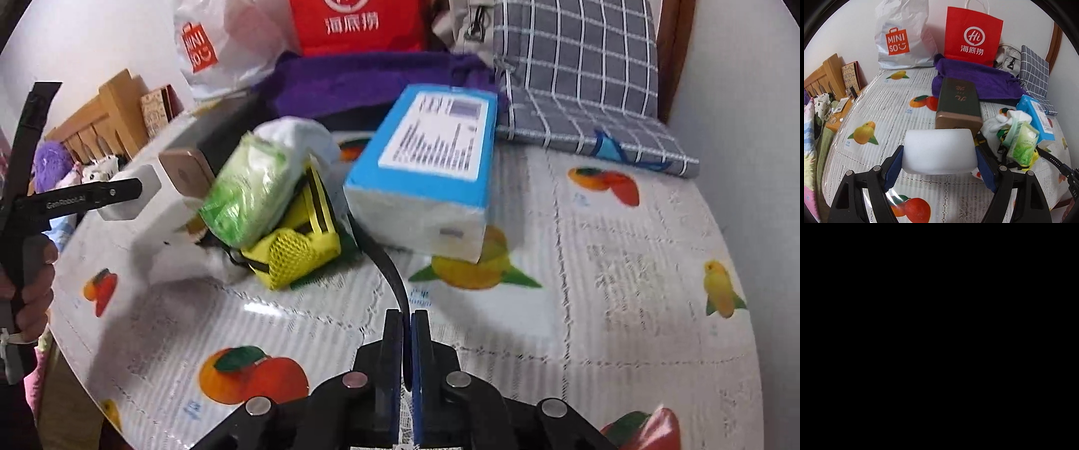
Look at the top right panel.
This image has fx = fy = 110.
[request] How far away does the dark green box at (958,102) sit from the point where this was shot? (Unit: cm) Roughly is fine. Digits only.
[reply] 18
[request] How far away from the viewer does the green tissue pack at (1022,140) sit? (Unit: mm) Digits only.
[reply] 141
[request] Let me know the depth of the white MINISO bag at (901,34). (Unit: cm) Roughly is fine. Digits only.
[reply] 24
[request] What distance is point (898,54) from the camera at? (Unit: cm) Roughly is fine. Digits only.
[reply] 30
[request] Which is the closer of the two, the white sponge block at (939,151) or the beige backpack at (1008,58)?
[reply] white sponge block
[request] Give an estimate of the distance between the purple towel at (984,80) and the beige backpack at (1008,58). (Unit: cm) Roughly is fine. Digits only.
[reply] 21
